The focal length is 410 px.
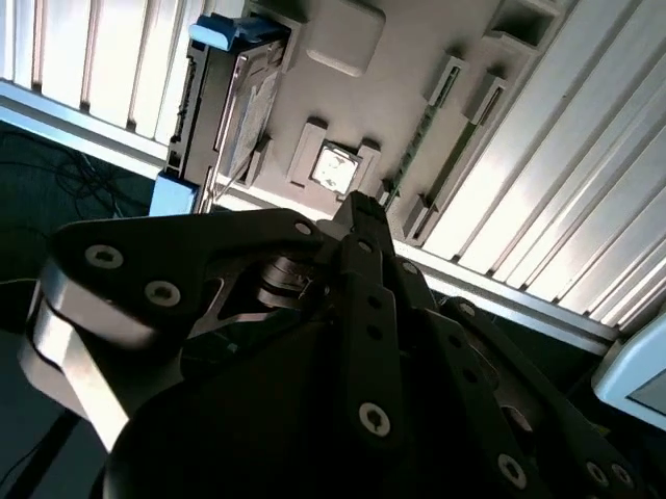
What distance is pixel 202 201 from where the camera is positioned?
21.1 centimetres

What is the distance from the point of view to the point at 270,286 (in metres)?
0.116

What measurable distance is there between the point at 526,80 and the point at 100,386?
35.2 cm

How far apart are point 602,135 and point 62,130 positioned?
45.8 centimetres

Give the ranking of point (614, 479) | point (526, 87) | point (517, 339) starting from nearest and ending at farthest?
1. point (614, 479)
2. point (526, 87)
3. point (517, 339)

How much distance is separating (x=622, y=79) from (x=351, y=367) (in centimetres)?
36.3

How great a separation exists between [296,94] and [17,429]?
1574 mm

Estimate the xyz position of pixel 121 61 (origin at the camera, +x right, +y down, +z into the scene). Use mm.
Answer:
(-168, -148, 325)

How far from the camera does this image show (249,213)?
10.8cm

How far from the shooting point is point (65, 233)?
0.074 m

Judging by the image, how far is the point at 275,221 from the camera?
111mm

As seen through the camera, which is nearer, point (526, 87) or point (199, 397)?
point (199, 397)

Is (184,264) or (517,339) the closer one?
(184,264)

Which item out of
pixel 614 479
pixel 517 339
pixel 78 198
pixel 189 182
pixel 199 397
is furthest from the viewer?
pixel 517 339

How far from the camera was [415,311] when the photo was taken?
10.8 cm

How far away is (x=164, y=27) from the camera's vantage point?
0.311 metres

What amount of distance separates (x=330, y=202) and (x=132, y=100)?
18.6 cm

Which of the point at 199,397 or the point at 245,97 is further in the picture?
the point at 245,97

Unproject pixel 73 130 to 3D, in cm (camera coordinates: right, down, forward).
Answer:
(-22.6, -10.2, 35.6)

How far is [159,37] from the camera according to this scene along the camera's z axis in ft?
1.034

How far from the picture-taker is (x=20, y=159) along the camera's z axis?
4.110ft

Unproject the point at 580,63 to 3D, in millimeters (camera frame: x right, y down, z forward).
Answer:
(190, -141, 311)

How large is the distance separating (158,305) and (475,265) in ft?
1.236
